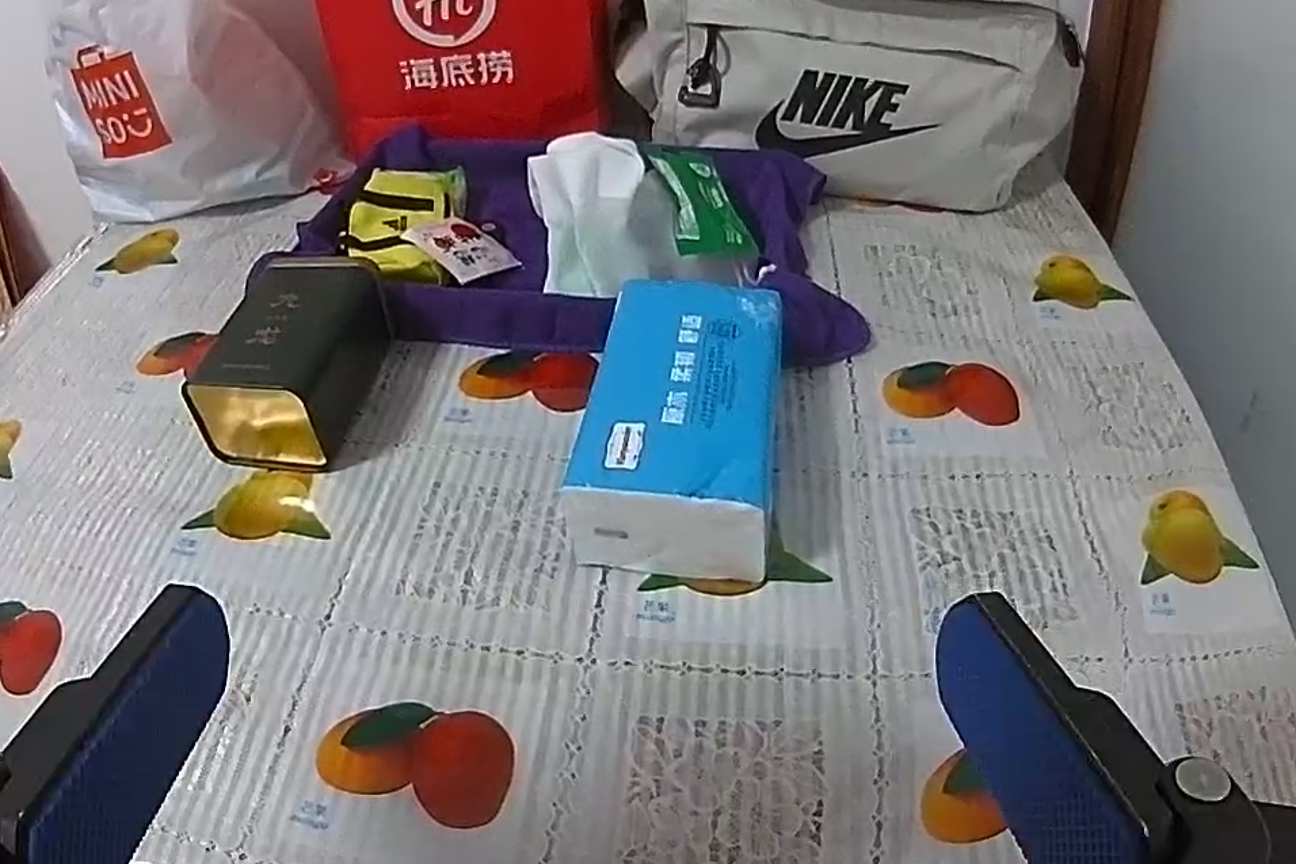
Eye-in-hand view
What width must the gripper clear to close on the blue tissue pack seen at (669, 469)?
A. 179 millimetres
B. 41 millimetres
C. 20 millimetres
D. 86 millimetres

D. 86 millimetres

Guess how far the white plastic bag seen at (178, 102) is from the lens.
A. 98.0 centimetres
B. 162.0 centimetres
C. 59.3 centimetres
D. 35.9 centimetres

C. 59.3 centimetres

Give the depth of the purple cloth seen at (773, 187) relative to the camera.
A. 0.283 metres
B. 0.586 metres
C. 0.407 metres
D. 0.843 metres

B. 0.586 metres

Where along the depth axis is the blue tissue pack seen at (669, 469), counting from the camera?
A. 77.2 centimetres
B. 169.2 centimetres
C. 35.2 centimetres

C. 35.2 centimetres

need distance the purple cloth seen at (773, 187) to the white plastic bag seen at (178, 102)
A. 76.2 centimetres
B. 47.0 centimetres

B. 47.0 centimetres

